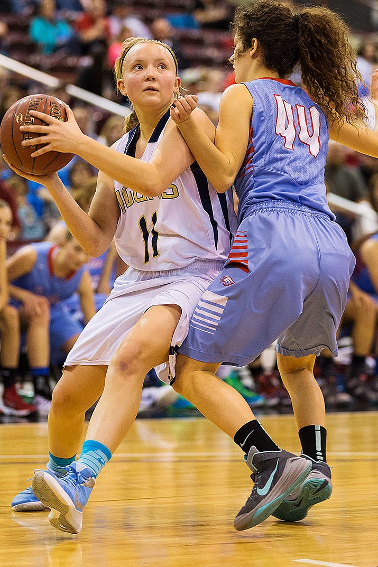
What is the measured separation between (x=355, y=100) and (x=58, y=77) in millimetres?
15149

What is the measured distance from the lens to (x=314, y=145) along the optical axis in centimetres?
614

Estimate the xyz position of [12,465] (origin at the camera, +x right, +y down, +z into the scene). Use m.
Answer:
(-0.75, 0.77, 8.29)

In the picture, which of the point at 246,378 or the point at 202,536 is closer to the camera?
the point at 202,536

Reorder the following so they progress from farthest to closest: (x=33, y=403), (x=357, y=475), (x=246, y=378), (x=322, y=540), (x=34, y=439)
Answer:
(x=246, y=378) > (x=33, y=403) > (x=34, y=439) > (x=357, y=475) > (x=322, y=540)

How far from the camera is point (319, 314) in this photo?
602cm

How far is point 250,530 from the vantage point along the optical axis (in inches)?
233

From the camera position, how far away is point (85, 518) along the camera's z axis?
20.5ft

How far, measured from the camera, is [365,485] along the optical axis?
7.53 metres

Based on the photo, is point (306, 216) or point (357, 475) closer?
point (306, 216)

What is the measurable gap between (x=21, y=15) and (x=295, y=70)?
17482 mm

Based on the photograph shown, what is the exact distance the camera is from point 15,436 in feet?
33.0

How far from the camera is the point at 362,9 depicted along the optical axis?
101 ft

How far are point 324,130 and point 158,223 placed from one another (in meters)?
0.61

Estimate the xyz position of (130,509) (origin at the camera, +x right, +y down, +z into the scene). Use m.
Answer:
(-0.20, 0.76, 6.55)

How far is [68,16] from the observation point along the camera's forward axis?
23825 millimetres

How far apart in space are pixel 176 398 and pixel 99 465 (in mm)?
7445

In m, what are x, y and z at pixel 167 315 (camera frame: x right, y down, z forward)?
(-0.06, 0.09, 5.79)

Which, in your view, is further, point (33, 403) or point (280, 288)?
point (33, 403)

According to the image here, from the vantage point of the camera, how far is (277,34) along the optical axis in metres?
6.27

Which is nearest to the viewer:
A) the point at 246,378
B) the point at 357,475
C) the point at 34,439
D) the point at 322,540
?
the point at 322,540

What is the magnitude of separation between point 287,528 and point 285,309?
2.40 ft

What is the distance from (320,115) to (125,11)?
18.3 m
